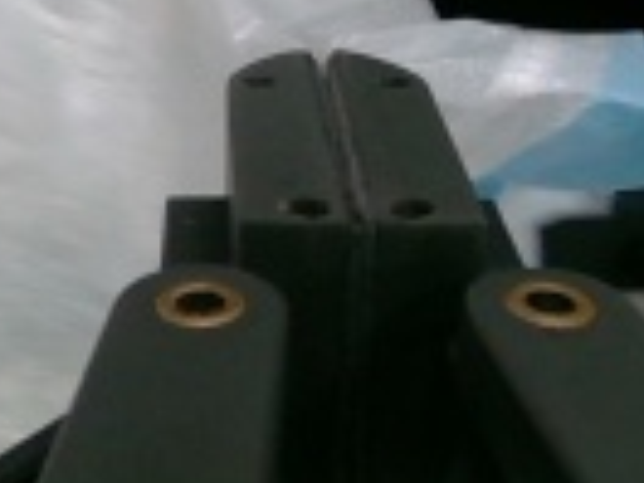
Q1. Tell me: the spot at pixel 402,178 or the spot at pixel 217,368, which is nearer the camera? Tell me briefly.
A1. I'd say the spot at pixel 217,368.

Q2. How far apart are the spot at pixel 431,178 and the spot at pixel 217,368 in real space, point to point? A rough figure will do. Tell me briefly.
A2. It comes to 3 cm.

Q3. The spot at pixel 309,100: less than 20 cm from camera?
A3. Yep

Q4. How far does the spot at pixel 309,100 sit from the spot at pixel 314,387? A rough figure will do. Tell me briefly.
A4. approx 3 cm

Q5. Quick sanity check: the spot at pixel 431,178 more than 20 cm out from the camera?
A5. Nope

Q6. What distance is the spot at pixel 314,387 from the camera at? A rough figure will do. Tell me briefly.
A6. I'd estimate 9 cm.

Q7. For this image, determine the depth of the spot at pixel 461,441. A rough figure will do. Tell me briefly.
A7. Close to 9 cm.

